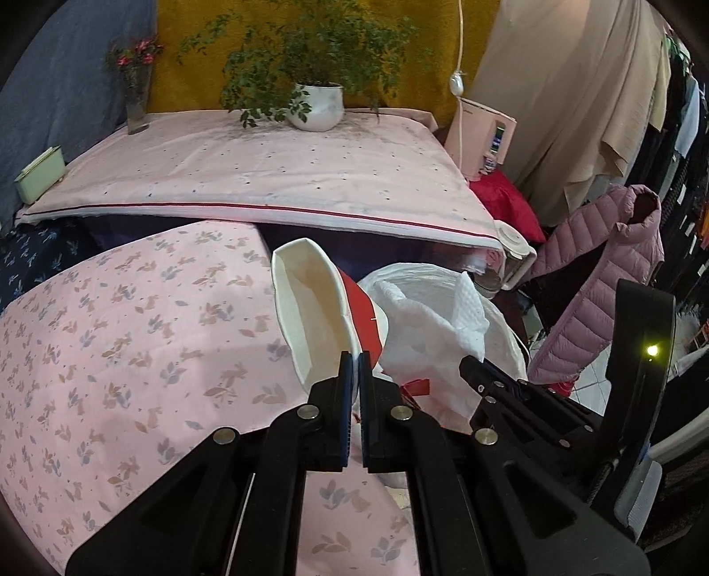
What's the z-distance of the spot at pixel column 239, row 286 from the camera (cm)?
32.1
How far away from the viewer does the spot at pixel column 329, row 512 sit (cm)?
17.3
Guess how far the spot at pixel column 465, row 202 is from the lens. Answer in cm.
49.8
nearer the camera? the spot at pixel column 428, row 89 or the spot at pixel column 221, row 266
spot at pixel column 221, row 266
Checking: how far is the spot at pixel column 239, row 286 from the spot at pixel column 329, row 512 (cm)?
27.4
